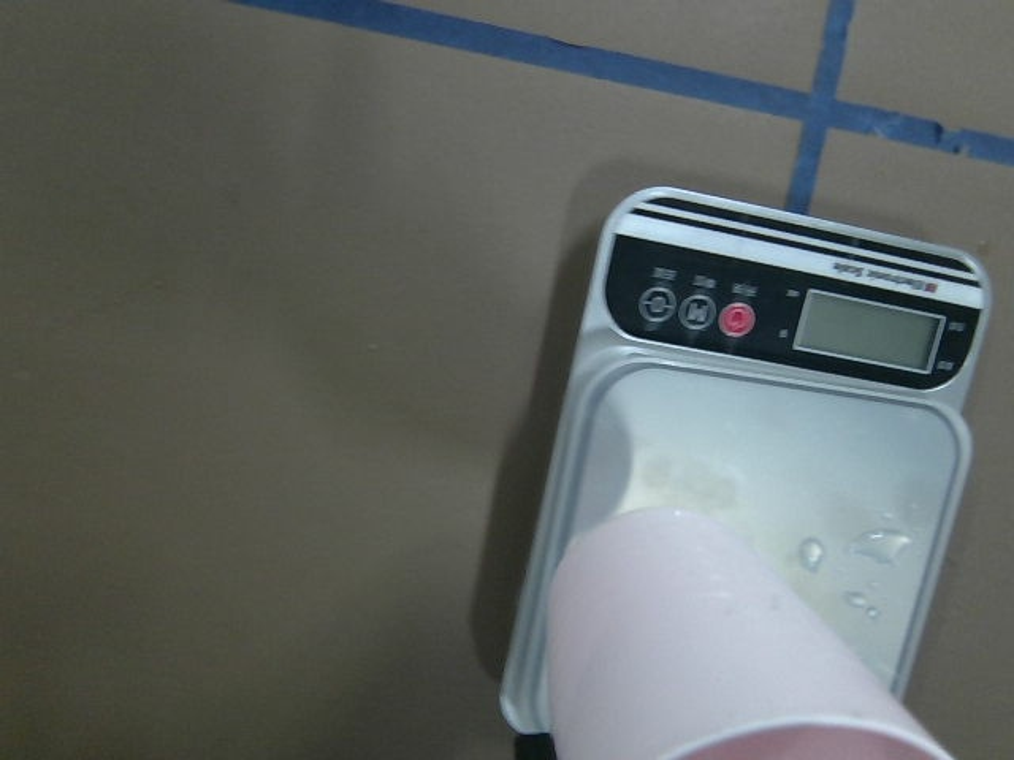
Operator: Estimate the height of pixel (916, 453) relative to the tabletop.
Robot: 0.035 m
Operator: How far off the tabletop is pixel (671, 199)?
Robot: 0.020 m
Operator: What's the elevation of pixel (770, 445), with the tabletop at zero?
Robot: 0.035 m
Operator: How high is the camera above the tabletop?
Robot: 0.267 m
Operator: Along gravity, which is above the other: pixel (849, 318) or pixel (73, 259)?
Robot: pixel (849, 318)
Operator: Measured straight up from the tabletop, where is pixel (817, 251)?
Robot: 0.021 m
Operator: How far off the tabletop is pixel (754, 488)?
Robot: 0.035 m
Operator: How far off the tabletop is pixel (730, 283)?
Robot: 0.021 m
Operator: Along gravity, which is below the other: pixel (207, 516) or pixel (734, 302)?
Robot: pixel (207, 516)
